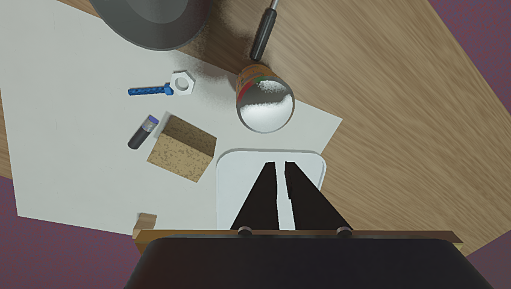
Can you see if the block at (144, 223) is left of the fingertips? Yep
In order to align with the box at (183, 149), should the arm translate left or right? Left
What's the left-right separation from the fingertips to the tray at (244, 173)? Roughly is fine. Left by 4 centimetres
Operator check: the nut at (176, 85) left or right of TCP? Left
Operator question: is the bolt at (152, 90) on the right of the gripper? Nope
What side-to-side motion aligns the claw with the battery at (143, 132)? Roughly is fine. Left by 21 centimetres
